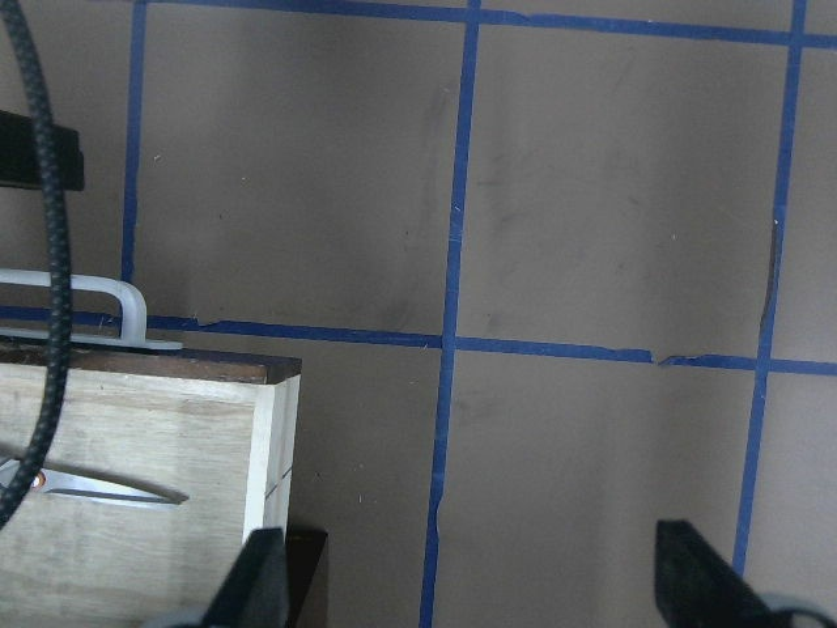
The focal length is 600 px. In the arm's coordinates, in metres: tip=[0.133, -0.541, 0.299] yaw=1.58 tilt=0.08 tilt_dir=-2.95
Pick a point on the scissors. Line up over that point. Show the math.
Scissors: at (54, 483)
Going straight down, the gripper lands at: (444, 382)
Gap right in the image ≈ -0.223 m
Gap up in the image ≈ -0.037 m
Image right, in the arm's axes = (cos(yaw), sin(yaw)) = (cos(1.58), sin(1.58)) = (-0.009, 1.000)
Image up, in the arm's axes = (-sin(yaw), cos(yaw)) = (-1.000, -0.009)
Move = gap right × image right + gap up × image up = -0.223 × (-0.009, 1.000) + (-0.037) × (-1.000, -0.009) = (0.039, -0.223) m
Target = tip + move = (0.133, -0.541) + (0.039, -0.223) = (0.172, -0.764) m
Length of the move = √(0.039² + (-0.223)²) = 0.226 m
Lined up before the move (within 0.02 m)? 0.226 ≥ 0.02, so no
